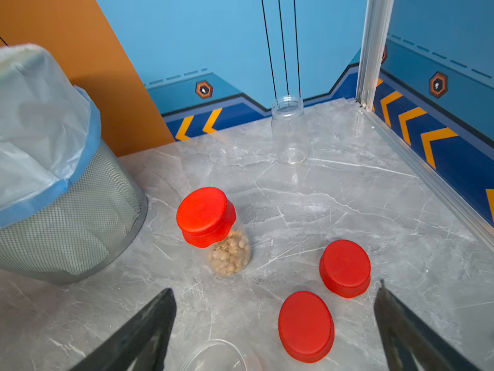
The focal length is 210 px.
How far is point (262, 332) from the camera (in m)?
0.280
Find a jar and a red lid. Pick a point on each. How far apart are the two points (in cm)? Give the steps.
Jar: at (207, 220), depth ~ 24.5 cm
Red lid: at (306, 326), depth ~ 25.0 cm
Gap across the image ~ 16.8 cm
Depth gap = 25.0 - 24.5 = 0.5 cm
Distance = sqrt(gap across the image**2 + depth gap**2) = sqrt(16.8**2 + 0.5**2) = 16.8 cm
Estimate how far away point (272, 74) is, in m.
0.565
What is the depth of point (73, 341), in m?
0.307
